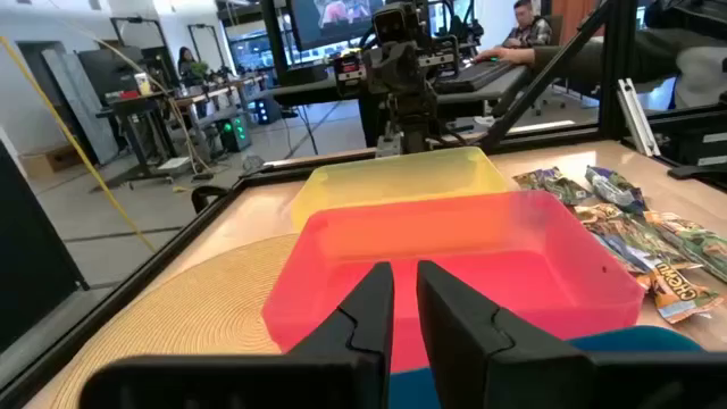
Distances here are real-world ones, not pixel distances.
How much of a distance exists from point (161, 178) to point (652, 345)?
453.5 cm

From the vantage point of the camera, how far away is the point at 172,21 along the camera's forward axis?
4307 millimetres

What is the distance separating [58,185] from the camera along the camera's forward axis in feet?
14.329

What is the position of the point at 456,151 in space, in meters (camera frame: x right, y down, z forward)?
(0.135, -0.086, 0.555)

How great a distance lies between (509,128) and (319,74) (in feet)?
2.325

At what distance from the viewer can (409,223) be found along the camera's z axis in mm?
396

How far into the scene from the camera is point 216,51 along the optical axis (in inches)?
179.80

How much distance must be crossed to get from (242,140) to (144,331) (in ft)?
13.968

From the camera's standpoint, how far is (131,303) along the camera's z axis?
0.435m

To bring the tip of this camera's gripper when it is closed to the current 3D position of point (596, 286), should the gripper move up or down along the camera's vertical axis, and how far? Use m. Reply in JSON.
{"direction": "down", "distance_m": 0.038}

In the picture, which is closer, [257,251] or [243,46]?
[257,251]

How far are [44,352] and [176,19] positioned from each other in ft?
16.471

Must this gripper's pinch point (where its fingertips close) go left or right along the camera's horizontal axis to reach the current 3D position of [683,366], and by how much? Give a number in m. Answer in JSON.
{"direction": "right", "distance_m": 0.021}

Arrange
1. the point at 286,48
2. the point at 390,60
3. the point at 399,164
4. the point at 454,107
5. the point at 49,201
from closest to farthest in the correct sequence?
the point at 390,60, the point at 399,164, the point at 454,107, the point at 286,48, the point at 49,201

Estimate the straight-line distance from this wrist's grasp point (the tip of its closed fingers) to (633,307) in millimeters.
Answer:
188

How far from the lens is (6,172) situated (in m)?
1.836

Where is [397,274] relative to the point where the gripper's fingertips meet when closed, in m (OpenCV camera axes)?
(0.022, 0.051, 0.283)

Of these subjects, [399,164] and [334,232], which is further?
[399,164]

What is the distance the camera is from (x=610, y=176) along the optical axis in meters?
0.467

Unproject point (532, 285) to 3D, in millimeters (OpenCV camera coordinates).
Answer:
(155, 72, 344)

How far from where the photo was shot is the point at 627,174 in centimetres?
52.7

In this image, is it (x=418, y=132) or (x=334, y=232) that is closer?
(x=334, y=232)

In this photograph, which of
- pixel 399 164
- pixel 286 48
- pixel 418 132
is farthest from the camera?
pixel 286 48

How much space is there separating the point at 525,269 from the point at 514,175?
262 mm

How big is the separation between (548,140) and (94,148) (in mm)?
4935

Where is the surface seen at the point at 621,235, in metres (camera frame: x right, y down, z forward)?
(0.241, 0.025, 0.343)

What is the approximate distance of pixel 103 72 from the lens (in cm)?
394.4
